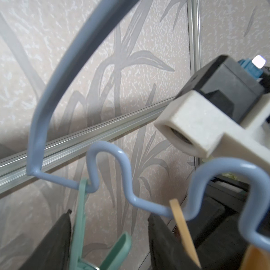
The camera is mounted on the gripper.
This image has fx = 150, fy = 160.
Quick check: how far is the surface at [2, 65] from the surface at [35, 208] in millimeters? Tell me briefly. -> About 203 mm, straight-line.
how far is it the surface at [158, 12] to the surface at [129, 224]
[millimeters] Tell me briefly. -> The distance is about 571 mm.
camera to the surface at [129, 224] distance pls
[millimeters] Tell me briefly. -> It's 411 mm away.
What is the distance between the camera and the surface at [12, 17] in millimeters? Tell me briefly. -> Roughly 181 mm.
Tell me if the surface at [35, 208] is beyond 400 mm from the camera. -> No.
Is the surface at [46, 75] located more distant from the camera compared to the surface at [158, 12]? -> No.
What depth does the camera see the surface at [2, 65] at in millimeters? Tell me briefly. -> About 174 mm.
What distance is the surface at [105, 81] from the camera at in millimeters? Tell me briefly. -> The camera is 318 mm from the surface at [105, 81].
